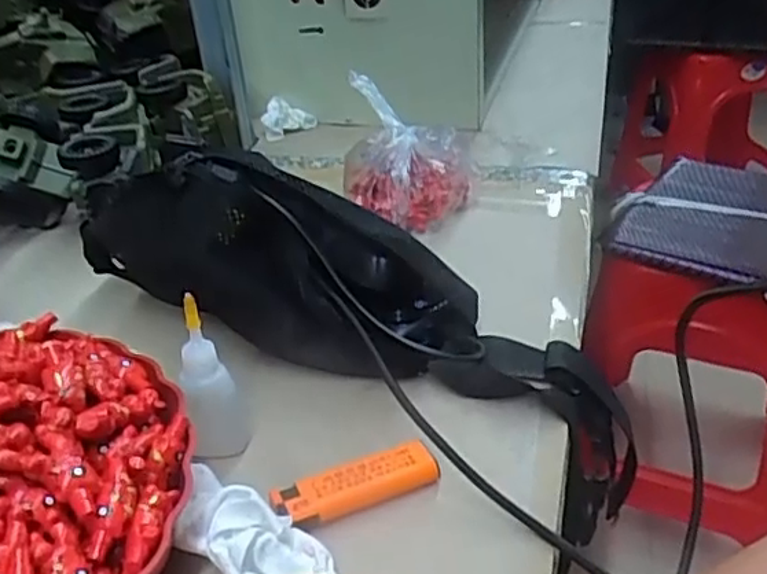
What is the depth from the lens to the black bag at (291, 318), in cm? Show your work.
Edge pixels: (102, 185), (632, 481)
Physical span parallel to the image plane ≈ 36.5 cm
Span in the image = √((632 − 102)² + (481 − 185)²) = 607 px
Focal length ≈ 760 px
Distance from the camera = focal length × physical span / span in the image = 760 × 36.5 / 607 = 45.7 cm
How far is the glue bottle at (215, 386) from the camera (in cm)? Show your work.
Edge pixels: (190, 293), (225, 458)
Physical span parallel to the image plane ≈ 8.5 cm
Span in the image = √((225 − 190)² + (458 − 293)²) = 169 px
Distance from the camera = focal length × physical span / span in the image = 760 × 8.5 / 169 = 38.2 cm
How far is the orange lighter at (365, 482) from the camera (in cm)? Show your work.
Edge pixels: (277, 512), (433, 455)
Physical span parallel to the image plane ≈ 8.0 cm
Span in the image = √((433 − 277)² + (512 − 455)²) = 166 px
Distance from the camera = focal length × physical span / span in the image = 760 × 8.0 / 166 = 36.6 cm
